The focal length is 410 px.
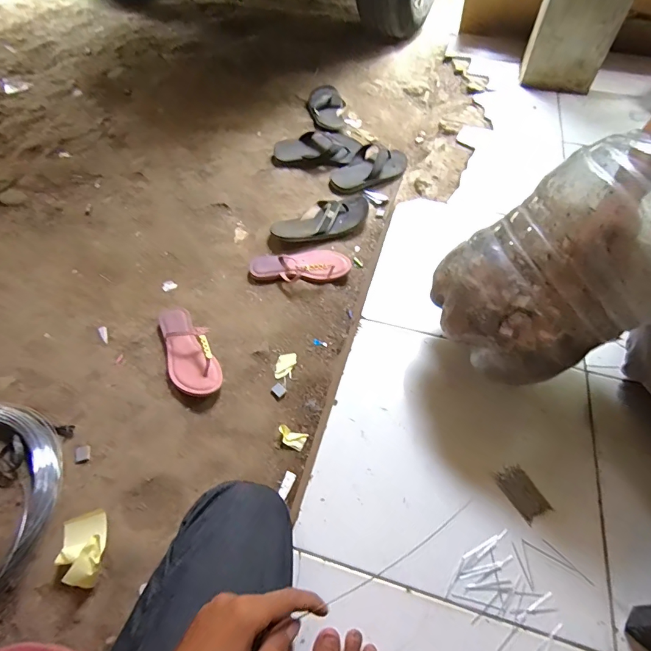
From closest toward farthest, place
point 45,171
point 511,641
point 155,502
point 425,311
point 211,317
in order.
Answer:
point 511,641
point 155,502
point 425,311
point 211,317
point 45,171

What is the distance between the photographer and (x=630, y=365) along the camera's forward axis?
23.23 inches

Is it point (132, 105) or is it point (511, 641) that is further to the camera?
point (132, 105)

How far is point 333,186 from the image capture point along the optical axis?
3.602ft

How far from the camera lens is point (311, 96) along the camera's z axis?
1310 mm

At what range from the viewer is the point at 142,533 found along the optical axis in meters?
0.620

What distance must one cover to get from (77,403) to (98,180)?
25.32 inches

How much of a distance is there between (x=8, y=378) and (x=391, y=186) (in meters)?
0.995

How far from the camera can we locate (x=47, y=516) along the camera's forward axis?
0.641 metres

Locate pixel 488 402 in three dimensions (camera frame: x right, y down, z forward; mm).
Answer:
(255, 120, 634)

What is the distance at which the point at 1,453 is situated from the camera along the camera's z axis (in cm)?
68.8

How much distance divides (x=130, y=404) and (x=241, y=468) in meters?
0.242

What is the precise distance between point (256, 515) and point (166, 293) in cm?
58.4

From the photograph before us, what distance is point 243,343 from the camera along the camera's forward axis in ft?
2.713

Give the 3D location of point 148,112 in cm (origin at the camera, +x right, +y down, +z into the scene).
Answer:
(-55.3, -66.5, 127.3)

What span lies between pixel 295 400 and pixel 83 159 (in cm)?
94.1

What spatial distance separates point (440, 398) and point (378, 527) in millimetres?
215

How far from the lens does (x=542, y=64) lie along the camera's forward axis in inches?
50.21

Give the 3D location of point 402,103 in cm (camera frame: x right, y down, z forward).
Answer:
(25.9, -74.3, 136.5)

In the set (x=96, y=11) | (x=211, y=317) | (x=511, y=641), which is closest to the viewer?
(x=511, y=641)

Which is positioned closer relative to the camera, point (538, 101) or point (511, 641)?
point (511, 641)

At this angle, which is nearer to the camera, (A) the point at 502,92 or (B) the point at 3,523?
(B) the point at 3,523

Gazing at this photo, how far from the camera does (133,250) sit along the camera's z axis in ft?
3.189
